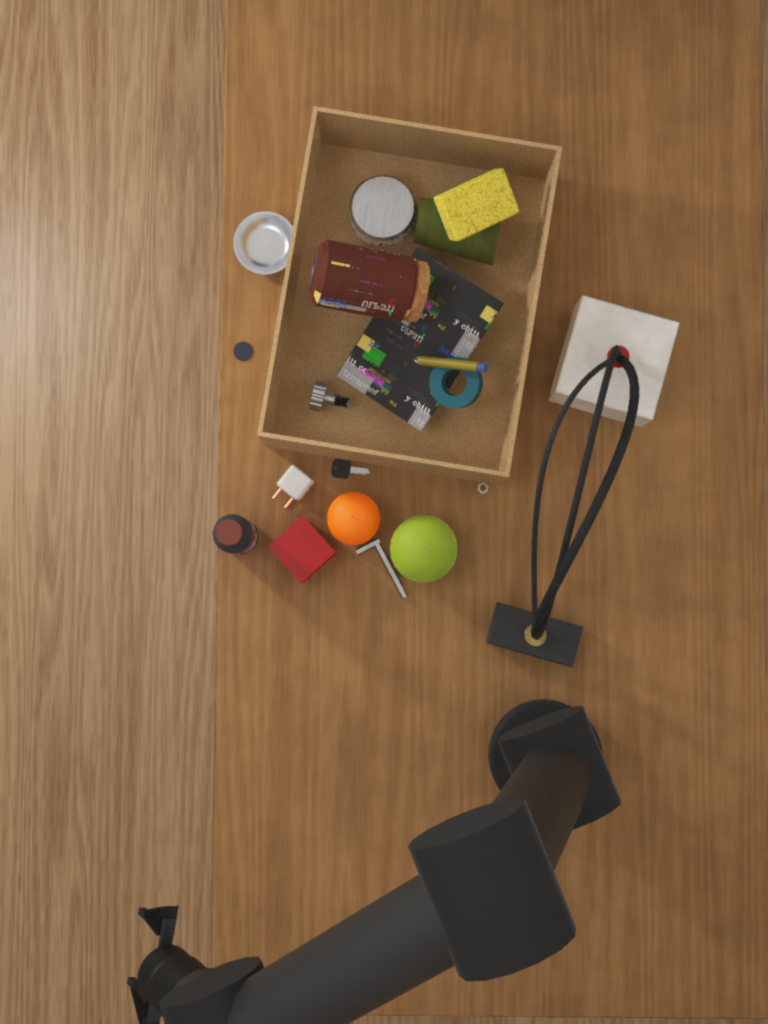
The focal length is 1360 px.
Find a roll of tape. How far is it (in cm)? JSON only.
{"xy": [451, 399], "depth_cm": 164.5}
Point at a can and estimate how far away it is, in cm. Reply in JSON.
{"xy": [382, 210], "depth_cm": 169.9}
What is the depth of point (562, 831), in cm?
127.5
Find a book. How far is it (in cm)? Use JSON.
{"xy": [432, 335], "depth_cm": 166.7}
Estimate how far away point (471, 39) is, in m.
1.75
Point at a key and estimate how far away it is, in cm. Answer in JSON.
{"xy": [345, 469], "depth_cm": 171.5}
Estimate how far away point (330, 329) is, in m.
1.73
